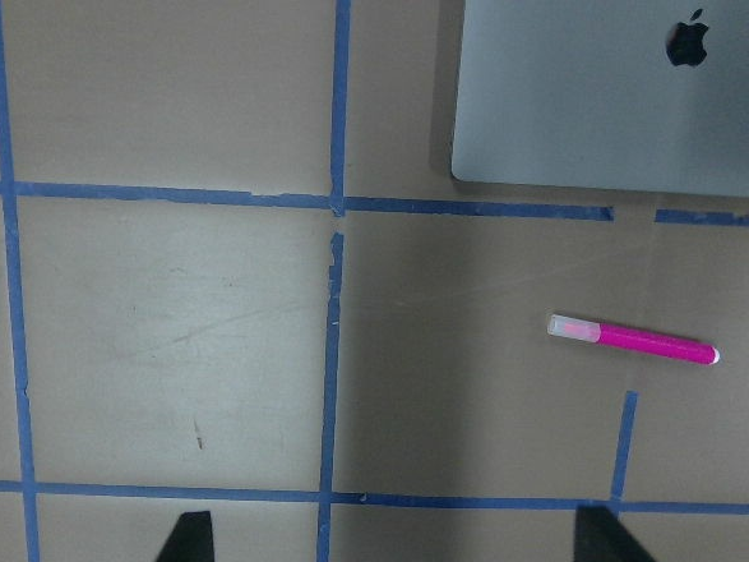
I need to point straight at the pen @ x=611, y=335. How much left/right, how much up/down? Use millimetres. Return JSON. Use signs: + is left and down. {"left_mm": -188, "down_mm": -5}
Tell me how much farther the gripper must advance to line up with the pen @ x=611, y=335. Use millimetres. Return JSON. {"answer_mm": 292}
